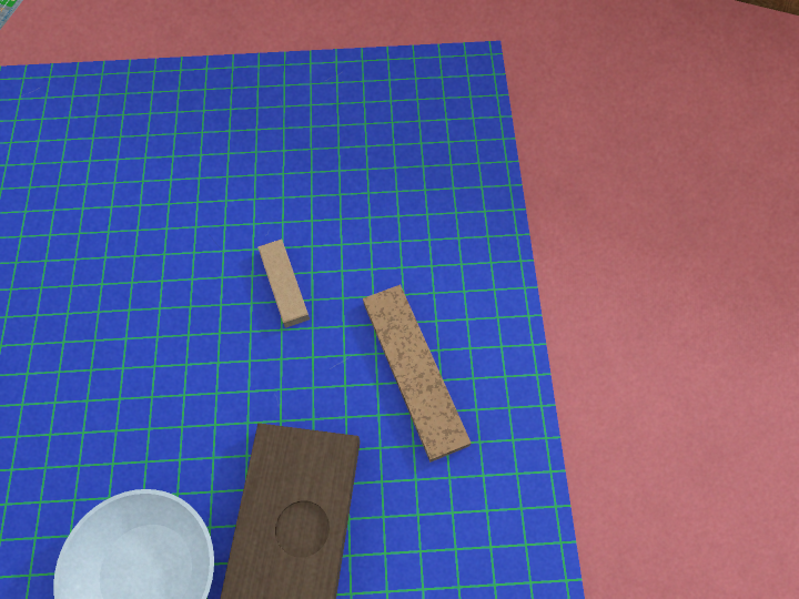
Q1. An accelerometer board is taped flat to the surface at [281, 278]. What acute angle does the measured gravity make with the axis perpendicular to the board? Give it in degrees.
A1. 0 degrees

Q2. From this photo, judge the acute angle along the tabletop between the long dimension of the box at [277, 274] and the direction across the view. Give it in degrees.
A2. 69 degrees

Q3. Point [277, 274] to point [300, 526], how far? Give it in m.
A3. 0.16 m

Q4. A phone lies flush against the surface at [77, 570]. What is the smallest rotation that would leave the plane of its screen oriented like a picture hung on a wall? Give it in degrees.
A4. 40 degrees

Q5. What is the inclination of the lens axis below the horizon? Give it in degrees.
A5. 66 degrees

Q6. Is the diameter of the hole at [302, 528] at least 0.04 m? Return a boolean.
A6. false

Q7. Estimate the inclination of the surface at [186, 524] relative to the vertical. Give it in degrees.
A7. 42 degrees

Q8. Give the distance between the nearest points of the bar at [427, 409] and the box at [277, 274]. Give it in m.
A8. 0.04 m

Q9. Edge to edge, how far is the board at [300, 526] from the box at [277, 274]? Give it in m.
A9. 0.07 m

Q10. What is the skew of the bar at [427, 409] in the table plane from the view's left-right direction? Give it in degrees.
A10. 68 degrees

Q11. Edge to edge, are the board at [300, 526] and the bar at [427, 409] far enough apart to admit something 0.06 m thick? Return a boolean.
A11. false

